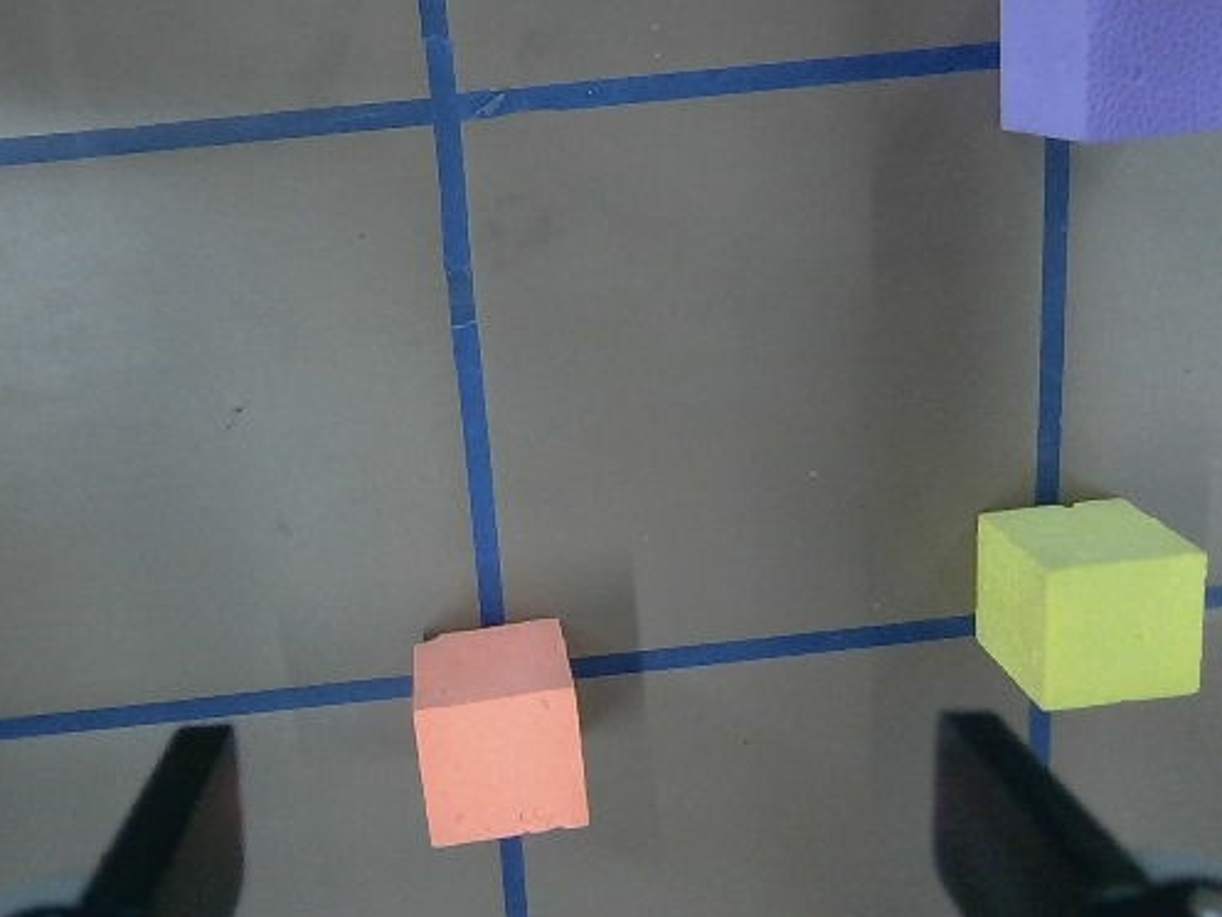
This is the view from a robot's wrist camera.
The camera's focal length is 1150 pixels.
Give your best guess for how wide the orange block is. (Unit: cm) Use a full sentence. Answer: The orange block has a width of 6.1 cm.
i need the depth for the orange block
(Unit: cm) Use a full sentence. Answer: The orange block appears at a camera distance of 43.2 cm.
